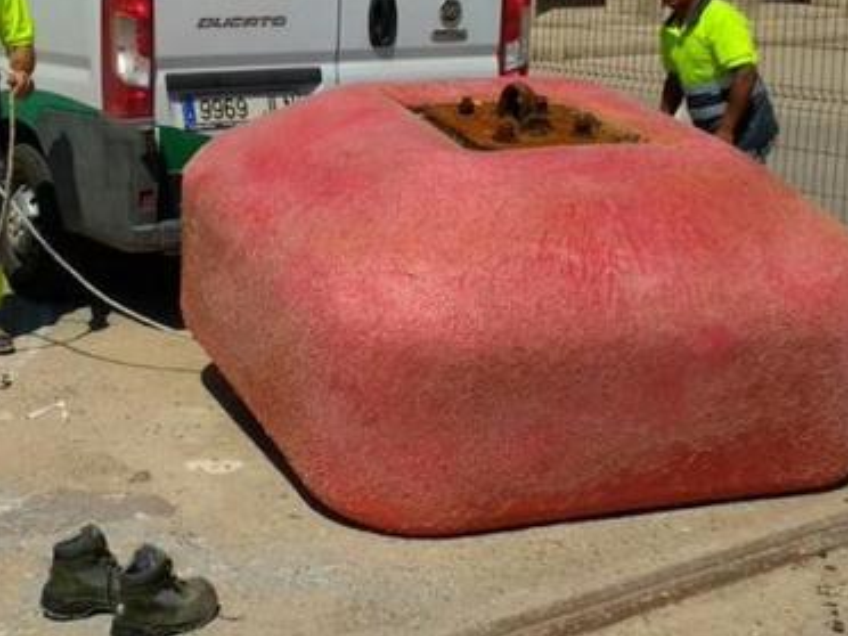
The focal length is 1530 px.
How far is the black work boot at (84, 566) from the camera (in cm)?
364.8
